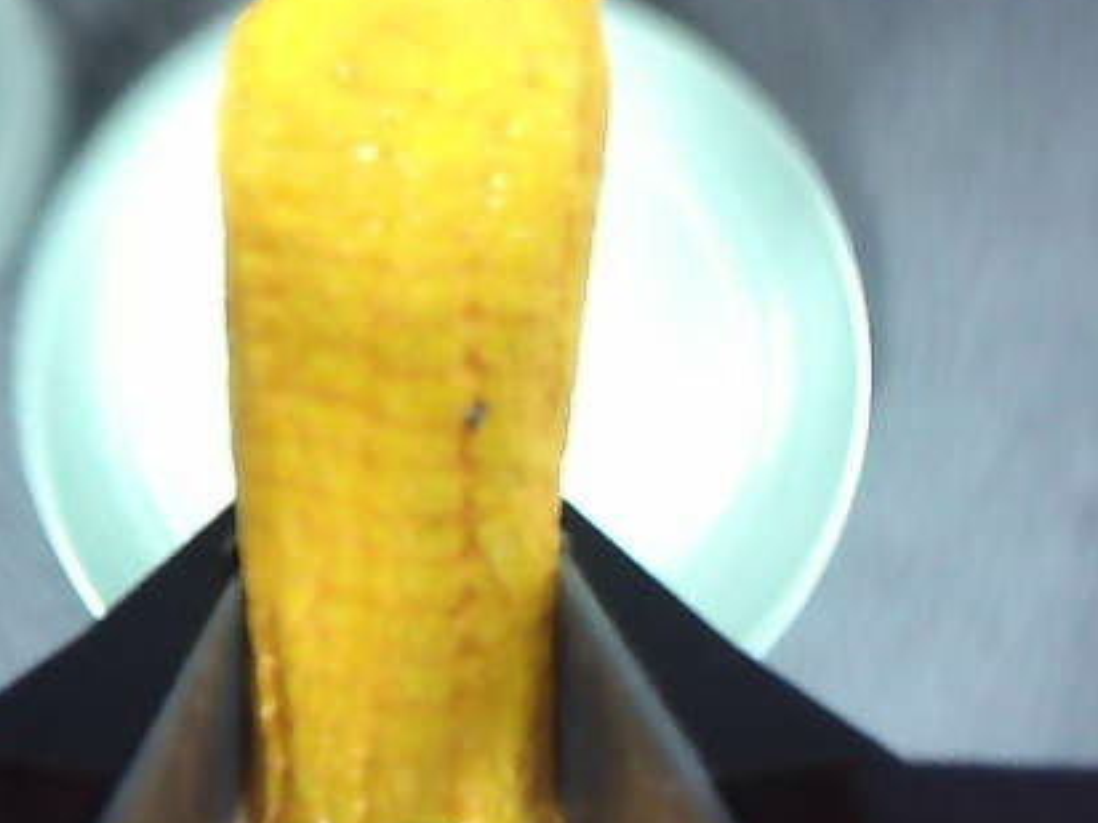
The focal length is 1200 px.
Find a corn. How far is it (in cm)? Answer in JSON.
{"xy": [417, 81], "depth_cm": 9.2}
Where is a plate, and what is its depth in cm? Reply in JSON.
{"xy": [718, 427], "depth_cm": 30.8}
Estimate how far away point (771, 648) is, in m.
0.324
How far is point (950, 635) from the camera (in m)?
0.324
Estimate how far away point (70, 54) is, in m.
0.298
